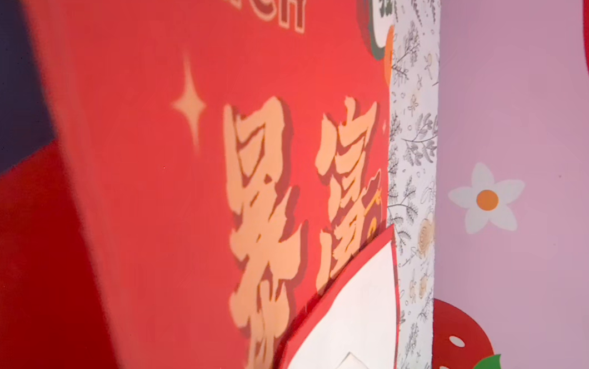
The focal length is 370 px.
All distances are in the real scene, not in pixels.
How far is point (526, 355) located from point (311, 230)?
1.046 feet

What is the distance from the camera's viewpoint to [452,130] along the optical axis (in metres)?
0.350

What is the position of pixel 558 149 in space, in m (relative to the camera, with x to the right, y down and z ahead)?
(0.209, -0.024, 0.303)

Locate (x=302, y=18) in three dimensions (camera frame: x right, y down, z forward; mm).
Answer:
(2, -42, 105)

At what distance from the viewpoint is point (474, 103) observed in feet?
1.104

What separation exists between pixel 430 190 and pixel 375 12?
156mm

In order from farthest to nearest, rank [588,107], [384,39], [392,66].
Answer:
[588,107], [392,66], [384,39]

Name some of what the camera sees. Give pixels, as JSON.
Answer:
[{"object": "bag", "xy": [226, 92]}]

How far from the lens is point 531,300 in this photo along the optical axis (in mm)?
326

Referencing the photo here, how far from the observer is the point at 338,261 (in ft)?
0.498

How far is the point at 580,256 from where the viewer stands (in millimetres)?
302

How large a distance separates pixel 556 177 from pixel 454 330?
6.47 inches

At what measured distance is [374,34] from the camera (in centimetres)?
18.1

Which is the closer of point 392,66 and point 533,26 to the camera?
point 392,66

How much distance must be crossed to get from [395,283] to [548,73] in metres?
0.207

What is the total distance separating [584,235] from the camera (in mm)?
300

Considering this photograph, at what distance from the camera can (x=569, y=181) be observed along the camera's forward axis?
302mm
